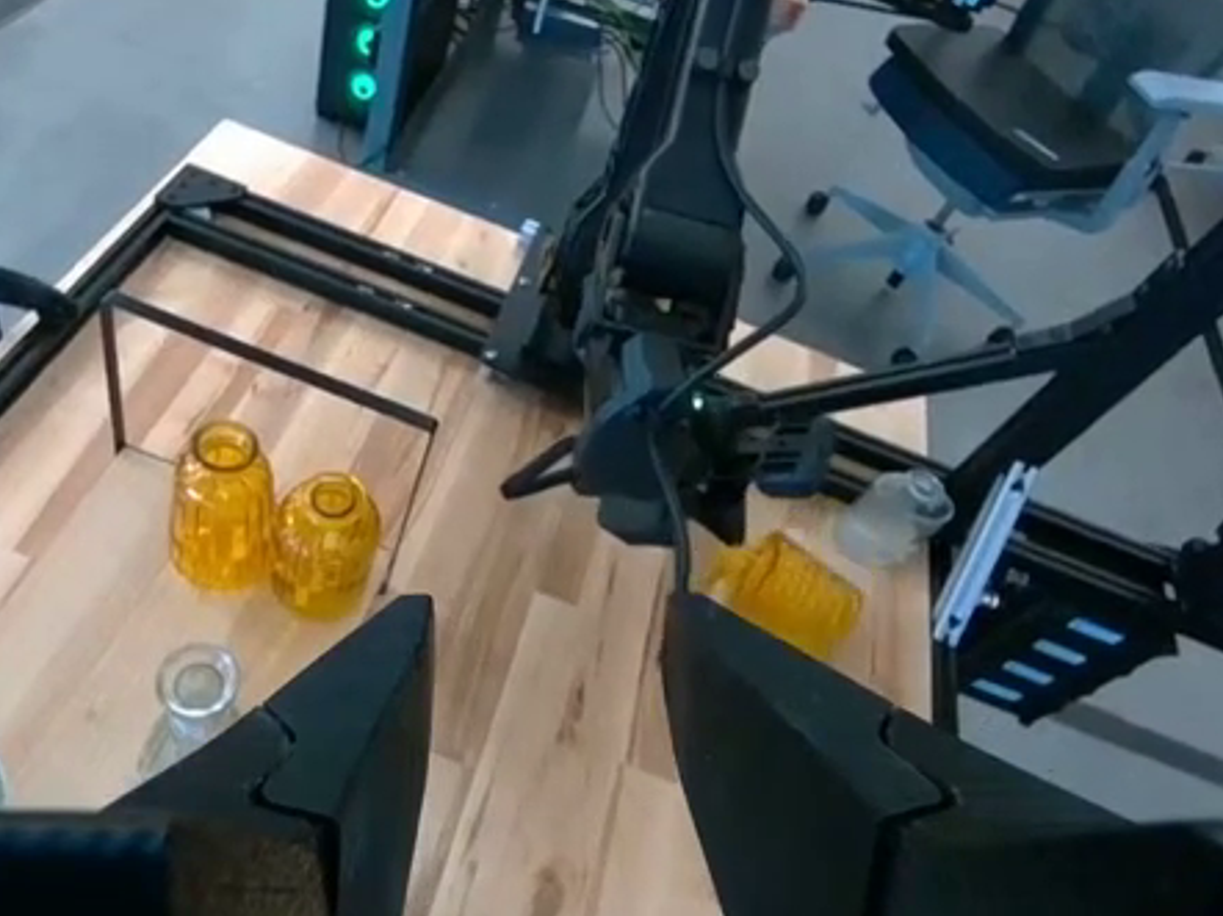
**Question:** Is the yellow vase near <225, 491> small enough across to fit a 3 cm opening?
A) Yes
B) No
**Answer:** B

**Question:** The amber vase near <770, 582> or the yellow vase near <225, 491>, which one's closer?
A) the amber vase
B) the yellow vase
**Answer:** B

